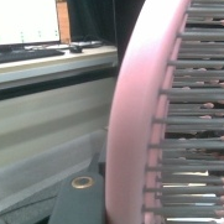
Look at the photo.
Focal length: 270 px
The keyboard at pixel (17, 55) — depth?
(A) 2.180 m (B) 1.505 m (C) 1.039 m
(B)
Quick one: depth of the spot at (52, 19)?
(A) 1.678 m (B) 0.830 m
(A)
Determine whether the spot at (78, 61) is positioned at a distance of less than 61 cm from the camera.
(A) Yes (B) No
(B)
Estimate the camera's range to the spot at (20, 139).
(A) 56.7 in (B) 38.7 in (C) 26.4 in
(A)
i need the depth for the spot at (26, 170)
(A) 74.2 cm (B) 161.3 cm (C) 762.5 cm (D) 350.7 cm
(B)
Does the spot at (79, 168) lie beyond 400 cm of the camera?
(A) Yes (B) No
(B)
